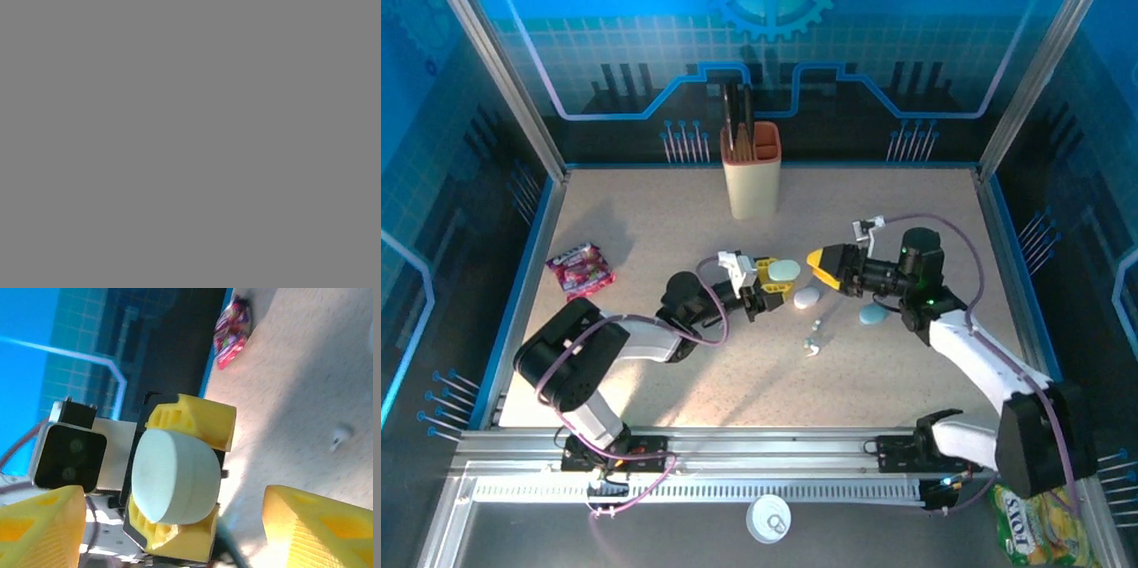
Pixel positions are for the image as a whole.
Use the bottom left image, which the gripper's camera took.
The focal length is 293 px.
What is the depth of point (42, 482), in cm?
17.6
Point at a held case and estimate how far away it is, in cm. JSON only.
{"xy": [176, 475], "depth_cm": 11.3}
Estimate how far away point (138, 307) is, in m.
0.749
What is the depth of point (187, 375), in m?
0.811
